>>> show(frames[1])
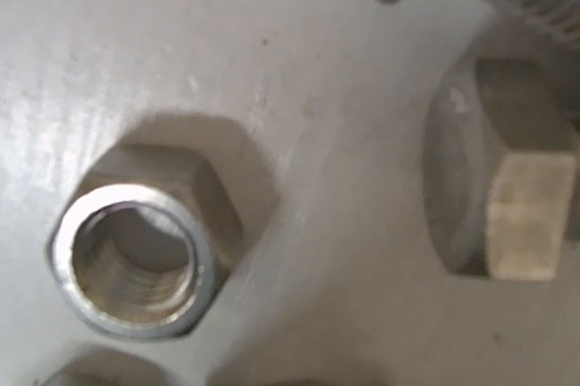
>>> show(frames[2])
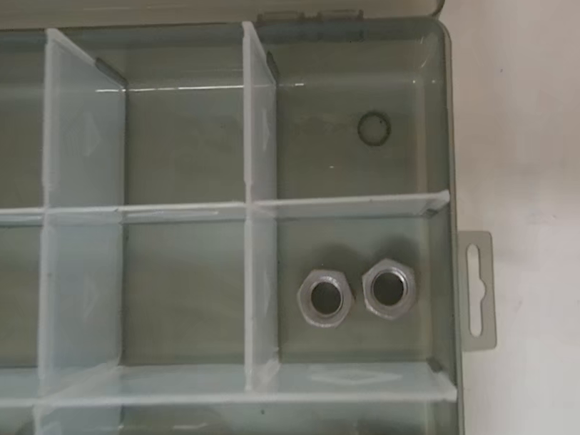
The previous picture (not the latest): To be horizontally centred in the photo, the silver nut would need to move right.
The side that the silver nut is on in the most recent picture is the right.
